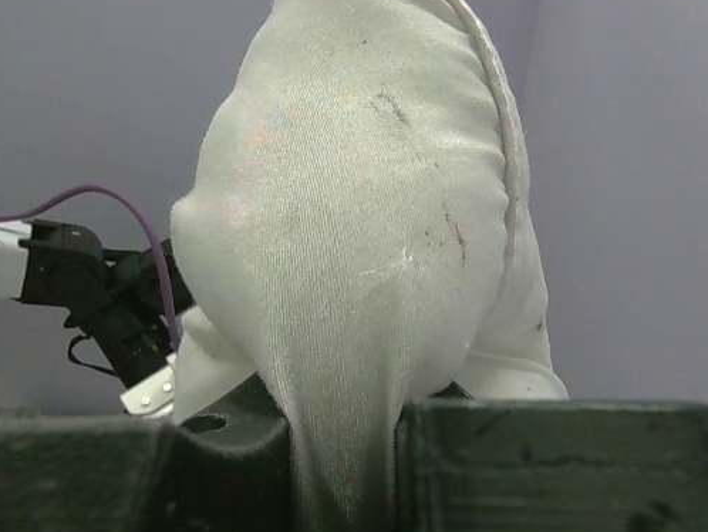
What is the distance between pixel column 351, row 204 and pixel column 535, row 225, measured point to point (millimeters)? 784 millimeters
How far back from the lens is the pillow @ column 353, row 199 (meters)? 0.092 meters
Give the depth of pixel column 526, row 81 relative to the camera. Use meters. 0.829 meters
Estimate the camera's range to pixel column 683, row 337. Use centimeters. 55.8 centimeters
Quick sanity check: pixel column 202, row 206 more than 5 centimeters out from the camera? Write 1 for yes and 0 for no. 1
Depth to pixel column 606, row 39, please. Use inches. 25.6 inches
